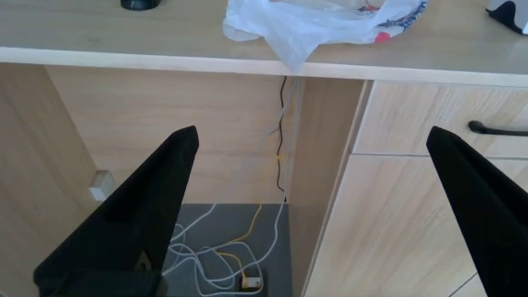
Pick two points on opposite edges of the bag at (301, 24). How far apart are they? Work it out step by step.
Actual size ~ 21.5 cm
Opposite edges: (223, 24), (411, 24)
Apparent size = 411 - 223 = 188 px
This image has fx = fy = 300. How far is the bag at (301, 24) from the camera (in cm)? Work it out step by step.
Distance = focal length * actual size / apparent size = 300 * 21.5 / 188 = 34.3 cm
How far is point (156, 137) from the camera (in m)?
0.971
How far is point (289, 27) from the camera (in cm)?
28.8
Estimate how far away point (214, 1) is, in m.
0.448
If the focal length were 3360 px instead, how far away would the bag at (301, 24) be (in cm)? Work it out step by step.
Distance = focal length * actual size / apparent size = 3360 * 21.5 / 188 = 384.3 cm
